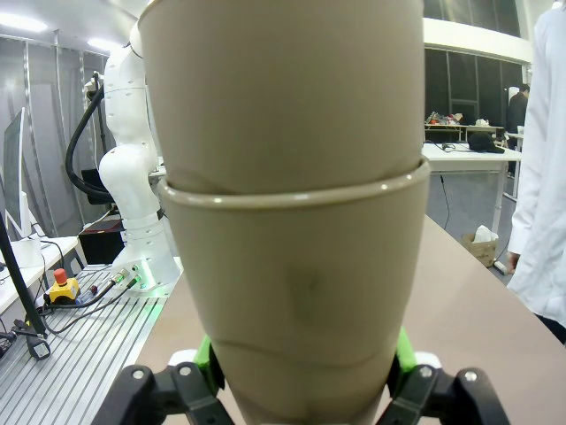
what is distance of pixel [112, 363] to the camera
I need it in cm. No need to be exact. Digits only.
56
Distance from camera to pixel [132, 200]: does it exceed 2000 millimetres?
Nope.
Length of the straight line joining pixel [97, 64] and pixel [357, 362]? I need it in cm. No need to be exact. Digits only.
544
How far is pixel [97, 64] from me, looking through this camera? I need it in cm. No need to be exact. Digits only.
393
